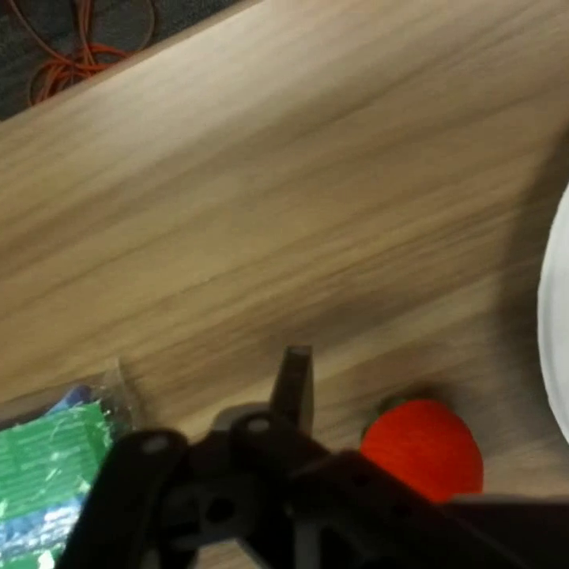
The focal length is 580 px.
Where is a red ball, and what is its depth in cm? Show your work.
Pixel: (419, 443)
Edges: (381, 415), (482, 482)
Size in pixels = sqrt((482 - 381)^2 + (482 - 415)^2) = 121 px
True size: about 4.2 cm
Distance from the camera = focal length * true size / size in pixels = 580 * 4.2 / 121 = 20.1 cm
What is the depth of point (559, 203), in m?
0.206
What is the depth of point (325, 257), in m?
0.208
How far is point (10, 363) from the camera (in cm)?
21.4
